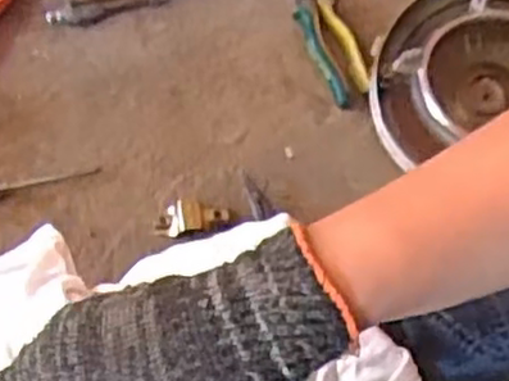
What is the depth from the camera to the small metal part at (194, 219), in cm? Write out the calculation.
Edge pixels: (155, 228), (232, 215)
True size across the line of sight ≈ 7.5 cm
Size in the image = √((232 - 155)² + (228 - 215)²) = 78 px
Focal length ≈ 860 px
Distance = focal length · true size / size in the image = 860 · 7.5 / 78 = 82.7 cm
